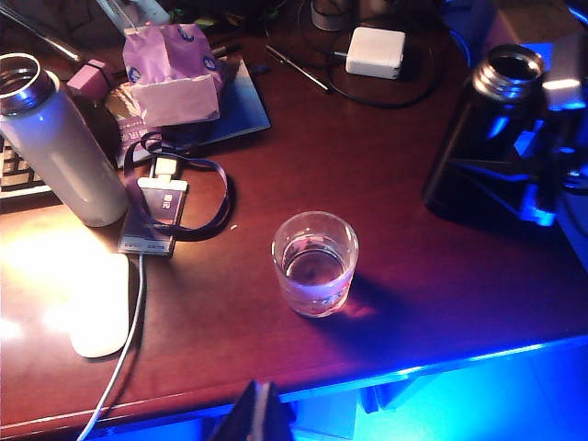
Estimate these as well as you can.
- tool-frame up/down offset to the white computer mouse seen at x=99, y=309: 0.215 m down
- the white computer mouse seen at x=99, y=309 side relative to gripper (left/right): Left
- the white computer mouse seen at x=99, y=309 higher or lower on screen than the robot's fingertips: Higher
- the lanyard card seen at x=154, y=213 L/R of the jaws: Left
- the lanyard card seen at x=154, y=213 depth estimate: 0.504 m
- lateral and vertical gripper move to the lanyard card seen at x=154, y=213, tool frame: 0.172 m left, 0.157 m down
